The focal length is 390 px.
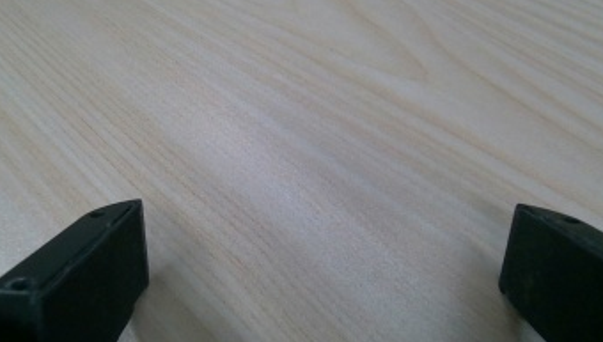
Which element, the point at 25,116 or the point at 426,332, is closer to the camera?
the point at 426,332

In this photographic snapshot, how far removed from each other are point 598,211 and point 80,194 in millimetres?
149

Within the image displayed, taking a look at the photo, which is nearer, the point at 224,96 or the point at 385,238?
the point at 385,238

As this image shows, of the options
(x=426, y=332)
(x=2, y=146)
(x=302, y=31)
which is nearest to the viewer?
(x=426, y=332)

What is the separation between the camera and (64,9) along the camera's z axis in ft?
0.48

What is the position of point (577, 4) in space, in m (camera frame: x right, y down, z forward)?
(0.107, -0.065, 0.157)

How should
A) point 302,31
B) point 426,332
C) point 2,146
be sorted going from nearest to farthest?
1. point 426,332
2. point 2,146
3. point 302,31

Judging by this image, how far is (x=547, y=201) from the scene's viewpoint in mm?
113

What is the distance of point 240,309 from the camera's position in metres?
0.10

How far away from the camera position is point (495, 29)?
5.86 inches

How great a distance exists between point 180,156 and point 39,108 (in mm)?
52

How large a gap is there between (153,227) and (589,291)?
98 mm

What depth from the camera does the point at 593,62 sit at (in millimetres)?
142

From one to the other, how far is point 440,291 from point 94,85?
0.12 m

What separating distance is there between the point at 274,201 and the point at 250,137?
0.076 feet

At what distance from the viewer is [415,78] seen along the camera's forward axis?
135 millimetres

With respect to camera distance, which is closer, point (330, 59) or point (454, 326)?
point (454, 326)

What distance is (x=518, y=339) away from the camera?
0.309ft

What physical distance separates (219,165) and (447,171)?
68mm

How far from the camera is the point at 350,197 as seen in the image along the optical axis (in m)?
0.11

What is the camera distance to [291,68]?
0.444 feet

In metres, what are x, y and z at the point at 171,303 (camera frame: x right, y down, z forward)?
(-0.033, 0.034, 0.095)

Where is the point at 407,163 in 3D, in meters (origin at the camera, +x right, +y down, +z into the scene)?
(0.032, -0.002, 0.118)
